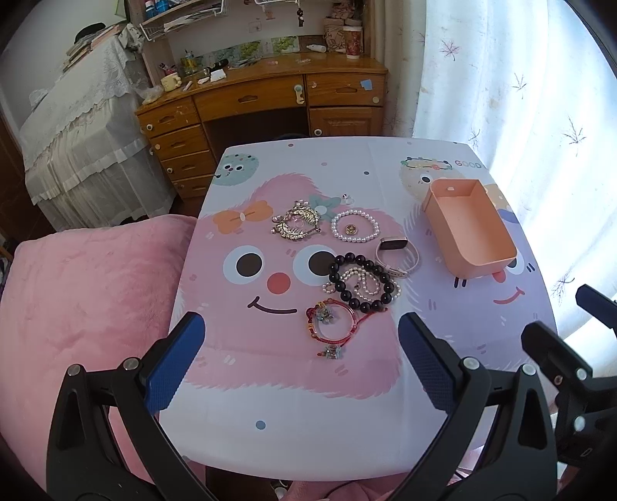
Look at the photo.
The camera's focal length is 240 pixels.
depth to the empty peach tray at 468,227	35.7 cm
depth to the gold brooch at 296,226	39.9 cm
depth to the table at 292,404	24.3 cm
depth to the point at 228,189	47.3 cm
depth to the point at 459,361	6.6 cm
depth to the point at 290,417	23.3 cm
